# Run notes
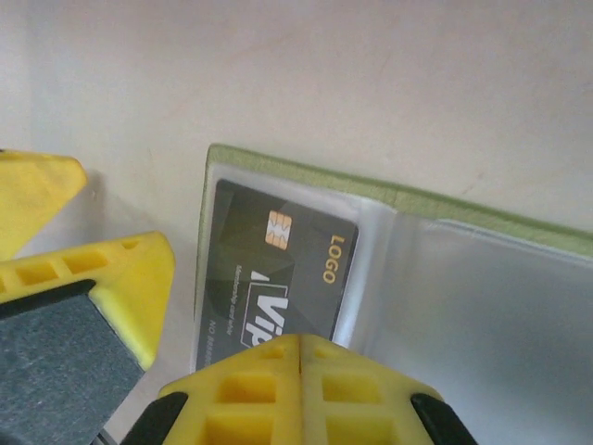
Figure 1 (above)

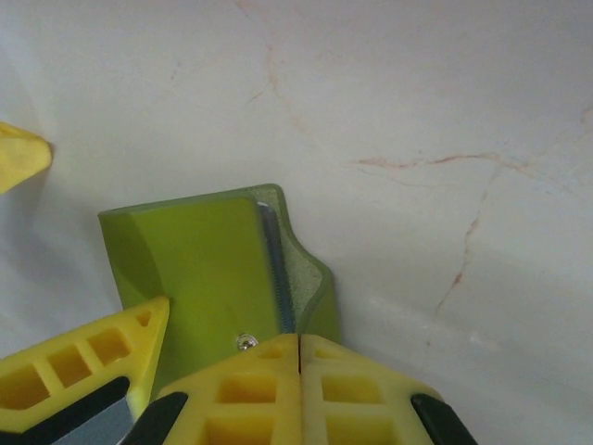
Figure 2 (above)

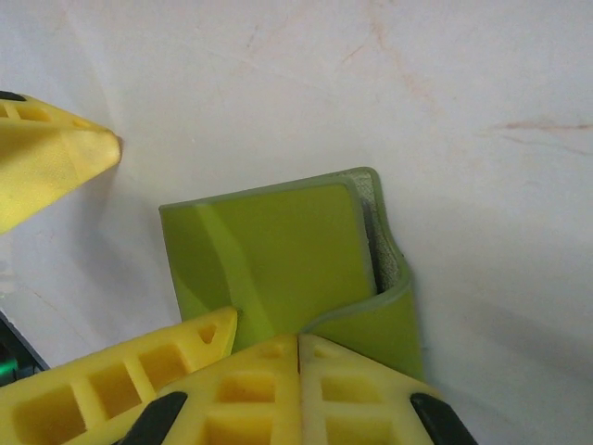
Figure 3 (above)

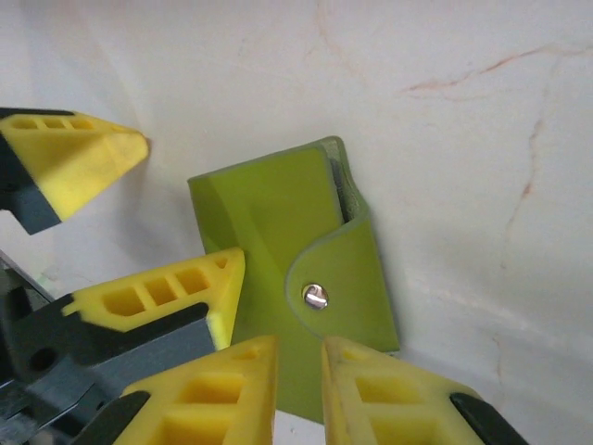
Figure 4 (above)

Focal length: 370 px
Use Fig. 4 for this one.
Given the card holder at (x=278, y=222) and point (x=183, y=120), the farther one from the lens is point (x=183, y=120).
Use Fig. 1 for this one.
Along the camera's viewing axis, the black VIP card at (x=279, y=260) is 125 mm out.
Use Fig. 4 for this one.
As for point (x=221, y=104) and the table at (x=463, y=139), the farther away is point (x=221, y=104).
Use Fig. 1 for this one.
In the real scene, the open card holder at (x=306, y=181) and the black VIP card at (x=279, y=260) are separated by 29 mm, point to point.
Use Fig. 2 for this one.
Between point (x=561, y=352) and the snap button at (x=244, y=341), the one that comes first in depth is point (x=561, y=352).
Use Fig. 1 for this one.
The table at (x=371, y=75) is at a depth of 108 mm.
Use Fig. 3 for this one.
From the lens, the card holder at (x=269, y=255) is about 99 mm away.
